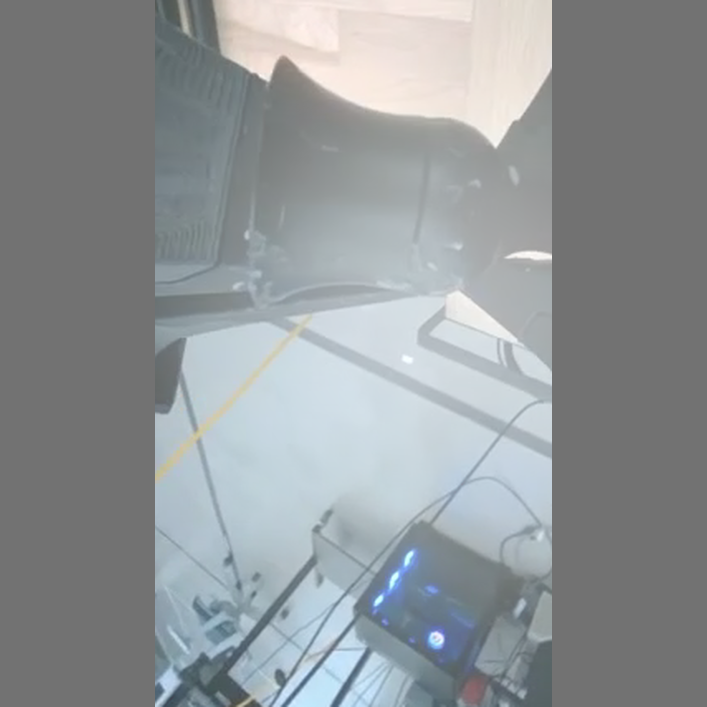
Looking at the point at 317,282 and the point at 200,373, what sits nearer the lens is the point at 317,282.
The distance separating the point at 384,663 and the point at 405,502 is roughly 0.86 metres.
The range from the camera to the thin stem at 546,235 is 0.08 metres.
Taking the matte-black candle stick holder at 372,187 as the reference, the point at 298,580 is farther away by 3.02 metres.
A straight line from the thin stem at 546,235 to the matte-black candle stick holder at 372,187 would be 0.03 metres long.
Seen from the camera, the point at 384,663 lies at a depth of 2.70 metres.
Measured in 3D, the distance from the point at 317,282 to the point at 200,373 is 3.09 metres.
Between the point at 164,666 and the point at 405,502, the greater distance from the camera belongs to the point at 164,666.
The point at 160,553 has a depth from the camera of 5.34 metres.
